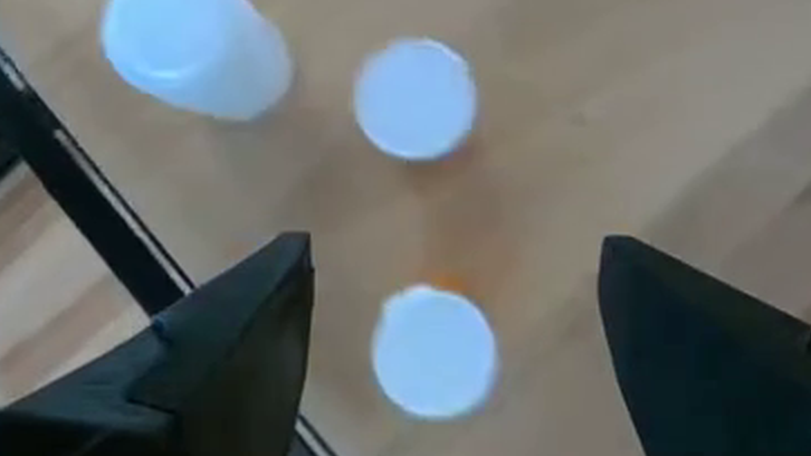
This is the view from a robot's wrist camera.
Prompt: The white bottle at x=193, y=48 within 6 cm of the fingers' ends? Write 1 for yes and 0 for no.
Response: 0

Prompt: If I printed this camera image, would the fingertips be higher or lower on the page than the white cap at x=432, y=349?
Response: higher

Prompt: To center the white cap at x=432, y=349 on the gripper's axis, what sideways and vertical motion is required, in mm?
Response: 4 mm to the left, then 38 mm down

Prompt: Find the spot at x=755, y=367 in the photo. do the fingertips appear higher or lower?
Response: higher

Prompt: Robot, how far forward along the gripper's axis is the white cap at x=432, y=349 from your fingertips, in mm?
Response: 33 mm

